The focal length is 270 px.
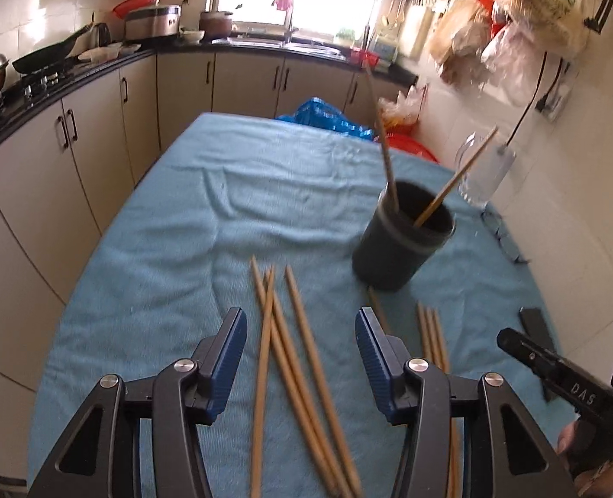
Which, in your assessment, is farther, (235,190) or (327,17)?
(327,17)

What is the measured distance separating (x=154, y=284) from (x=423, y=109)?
133.1 cm

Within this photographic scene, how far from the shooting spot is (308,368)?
214mm

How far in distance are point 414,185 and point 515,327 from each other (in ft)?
0.890

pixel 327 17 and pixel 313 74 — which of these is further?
pixel 327 17

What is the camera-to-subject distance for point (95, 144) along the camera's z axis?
30.87 inches

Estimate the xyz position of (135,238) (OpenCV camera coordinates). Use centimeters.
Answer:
(-19.3, -1.1, 25.6)

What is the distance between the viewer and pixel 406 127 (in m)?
1.137

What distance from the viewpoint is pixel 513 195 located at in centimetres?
57.8

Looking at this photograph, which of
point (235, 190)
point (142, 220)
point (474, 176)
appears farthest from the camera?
point (474, 176)

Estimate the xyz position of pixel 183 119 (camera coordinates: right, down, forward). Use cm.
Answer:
(-72.9, -76.8, 132.8)

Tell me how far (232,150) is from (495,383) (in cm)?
45.3

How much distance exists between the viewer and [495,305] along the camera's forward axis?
1.030 feet

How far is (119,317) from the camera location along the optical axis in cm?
19.4

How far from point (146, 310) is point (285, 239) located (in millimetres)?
172

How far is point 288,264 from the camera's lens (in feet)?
0.934

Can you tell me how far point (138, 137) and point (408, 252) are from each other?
58.47 inches

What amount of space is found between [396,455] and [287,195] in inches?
13.30

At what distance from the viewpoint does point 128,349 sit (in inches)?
7.09

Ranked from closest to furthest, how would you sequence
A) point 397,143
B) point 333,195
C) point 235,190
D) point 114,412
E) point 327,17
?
point 114,412 → point 235,190 → point 333,195 → point 397,143 → point 327,17

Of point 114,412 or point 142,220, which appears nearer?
point 114,412

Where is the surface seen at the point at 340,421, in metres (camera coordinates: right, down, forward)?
(0.028, 0.144, 0.187)

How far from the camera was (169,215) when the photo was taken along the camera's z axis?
29.1cm
